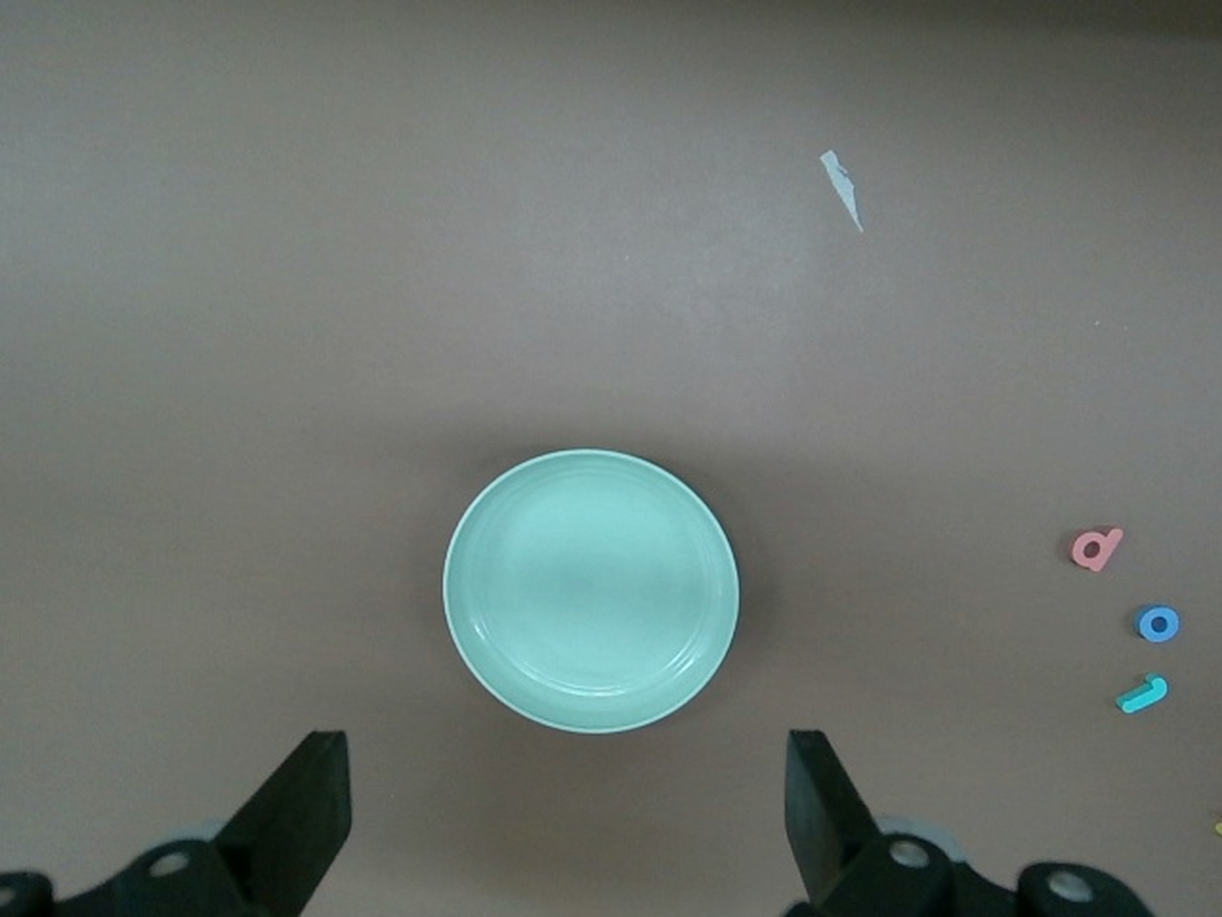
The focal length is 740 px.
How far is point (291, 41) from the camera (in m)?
0.47
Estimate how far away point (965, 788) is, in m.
0.52
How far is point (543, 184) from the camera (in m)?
0.47
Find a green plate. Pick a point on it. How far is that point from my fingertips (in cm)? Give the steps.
Where the fingertips would meet: pixel (570, 746), depth ≈ 16.4 cm
Green plate: pixel (592, 577), depth ≈ 51.2 cm
Ahead = object depth - fingertip depth = 51.2 - 16.4 = 34.8 cm
Right of the fingertips ≈ -0.6 cm
Down from the fingertips ≈ 1.5 cm
Total distance = sqrt(ahead^2 + right^2 + down^2) = sqrt(34.8^2 + (-0.6)^2 + 1.5^2) = 34.8 cm
